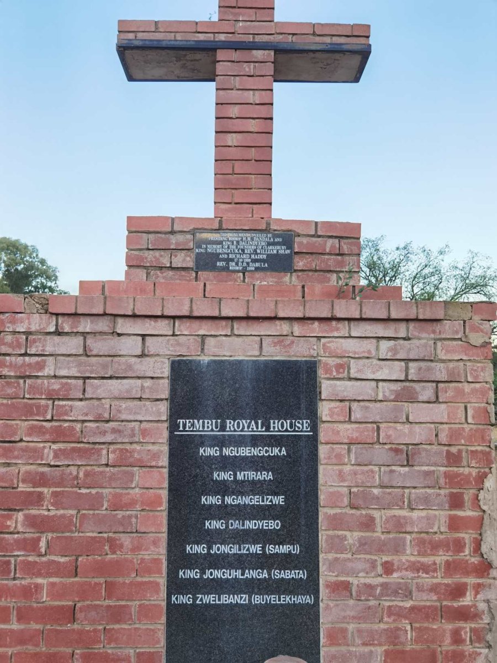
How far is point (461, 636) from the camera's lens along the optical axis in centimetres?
248

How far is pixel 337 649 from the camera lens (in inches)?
96.8

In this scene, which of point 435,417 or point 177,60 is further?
point 177,60

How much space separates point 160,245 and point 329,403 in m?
1.12

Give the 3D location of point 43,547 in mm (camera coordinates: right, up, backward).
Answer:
(-873, -920, -2490)

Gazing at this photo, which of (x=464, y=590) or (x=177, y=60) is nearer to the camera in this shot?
(x=464, y=590)

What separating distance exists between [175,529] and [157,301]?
1.00 meters

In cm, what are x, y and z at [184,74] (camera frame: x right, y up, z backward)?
(-35, 141, -322)

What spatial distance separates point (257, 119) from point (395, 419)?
1.65 m

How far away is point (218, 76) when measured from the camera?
119 inches

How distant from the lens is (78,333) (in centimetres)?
264

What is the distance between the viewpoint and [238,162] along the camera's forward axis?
117 inches

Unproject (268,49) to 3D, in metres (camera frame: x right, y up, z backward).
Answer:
(0.10, 1.45, -3.01)

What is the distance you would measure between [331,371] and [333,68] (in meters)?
1.69

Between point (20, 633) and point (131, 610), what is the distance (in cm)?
47

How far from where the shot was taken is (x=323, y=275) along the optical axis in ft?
9.53

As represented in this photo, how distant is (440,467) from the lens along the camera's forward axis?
8.48 feet

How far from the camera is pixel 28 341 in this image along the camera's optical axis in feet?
8.62

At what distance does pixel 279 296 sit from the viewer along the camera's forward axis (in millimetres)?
2721

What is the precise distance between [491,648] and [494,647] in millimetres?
15
